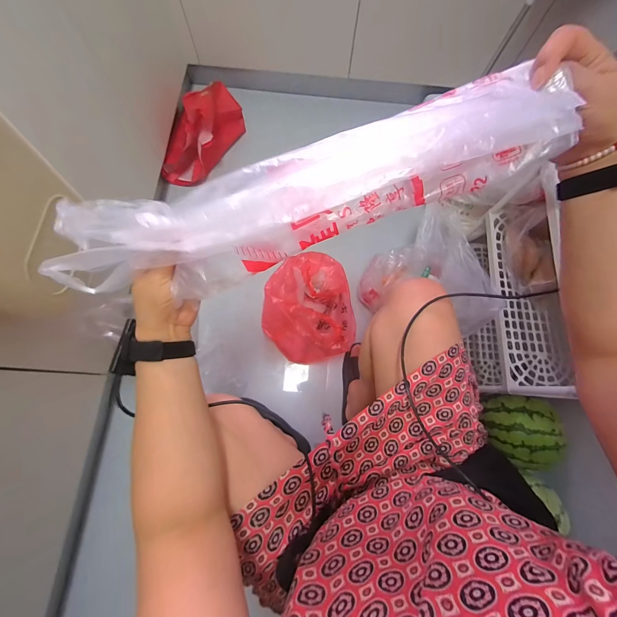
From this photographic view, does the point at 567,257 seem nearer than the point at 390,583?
No

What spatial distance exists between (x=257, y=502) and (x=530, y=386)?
0.677m

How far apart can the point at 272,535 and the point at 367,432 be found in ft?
0.642

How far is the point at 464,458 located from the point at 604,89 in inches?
19.33

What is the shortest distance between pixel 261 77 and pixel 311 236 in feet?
4.332

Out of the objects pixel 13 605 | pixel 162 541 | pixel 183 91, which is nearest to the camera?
pixel 162 541

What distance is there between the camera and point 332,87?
1189 mm

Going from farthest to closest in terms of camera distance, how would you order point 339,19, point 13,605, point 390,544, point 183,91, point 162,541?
point 183,91, point 339,19, point 13,605, point 390,544, point 162,541

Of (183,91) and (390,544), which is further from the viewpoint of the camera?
(183,91)

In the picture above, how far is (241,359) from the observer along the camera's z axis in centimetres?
91.0

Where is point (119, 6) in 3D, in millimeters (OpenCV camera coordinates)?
(-481, -768, 728)

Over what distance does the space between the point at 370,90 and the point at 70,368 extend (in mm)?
1392

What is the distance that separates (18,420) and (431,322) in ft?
2.671

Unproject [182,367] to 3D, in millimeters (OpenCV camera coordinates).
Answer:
(-151, 71, 344)

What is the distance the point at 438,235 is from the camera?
86.2 cm

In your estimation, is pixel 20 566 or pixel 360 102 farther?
pixel 360 102

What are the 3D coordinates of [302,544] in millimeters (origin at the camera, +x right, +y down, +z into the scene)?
(-9, 328, 398)

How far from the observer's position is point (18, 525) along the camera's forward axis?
586 millimetres

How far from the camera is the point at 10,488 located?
1.837 feet

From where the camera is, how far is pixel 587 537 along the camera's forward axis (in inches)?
26.40

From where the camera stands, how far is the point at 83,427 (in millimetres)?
738

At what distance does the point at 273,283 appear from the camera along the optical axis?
2.892 feet

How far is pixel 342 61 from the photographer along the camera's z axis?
1.106 meters
